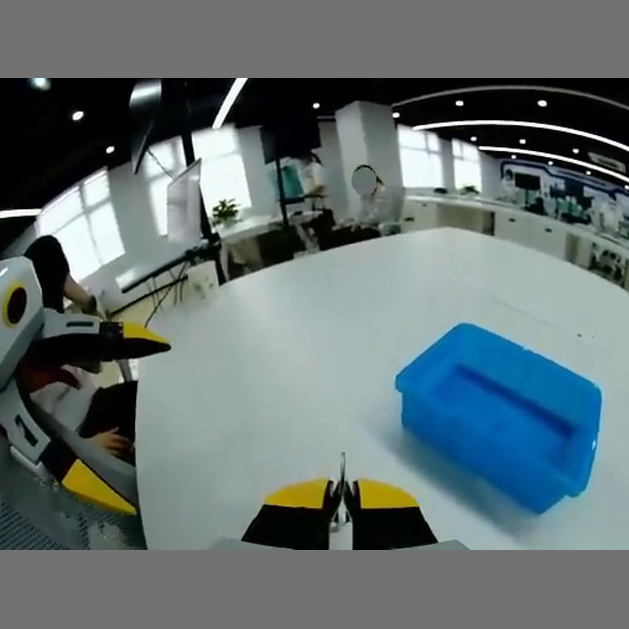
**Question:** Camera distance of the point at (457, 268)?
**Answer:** Approximately 0.522 meters.

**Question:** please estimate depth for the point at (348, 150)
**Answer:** Approximately 3.666 meters.

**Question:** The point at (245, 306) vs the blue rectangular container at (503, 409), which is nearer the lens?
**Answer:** The blue rectangular container at (503, 409).

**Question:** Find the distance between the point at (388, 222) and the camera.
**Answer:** Approximately 2.141 meters.

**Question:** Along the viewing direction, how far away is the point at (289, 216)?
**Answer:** Approximately 2.107 meters.

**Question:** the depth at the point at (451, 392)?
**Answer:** Approximately 0.220 meters.

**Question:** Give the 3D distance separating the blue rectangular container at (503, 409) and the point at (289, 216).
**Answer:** Approximately 2.167 meters.

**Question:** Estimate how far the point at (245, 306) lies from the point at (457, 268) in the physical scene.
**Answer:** Approximately 0.460 meters.

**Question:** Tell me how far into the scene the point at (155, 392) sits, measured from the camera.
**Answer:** Approximately 0.302 meters.

